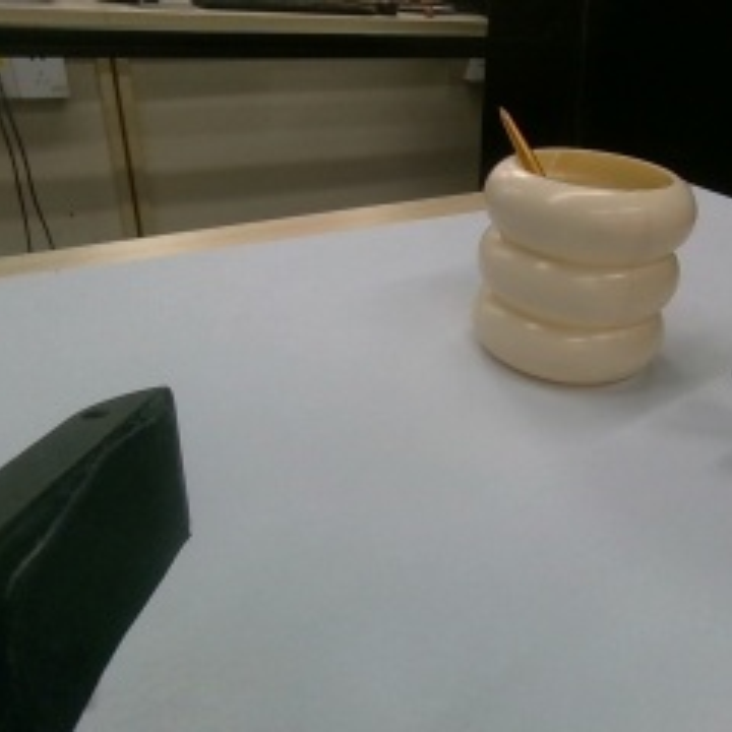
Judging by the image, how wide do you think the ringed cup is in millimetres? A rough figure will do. about 98 millimeters
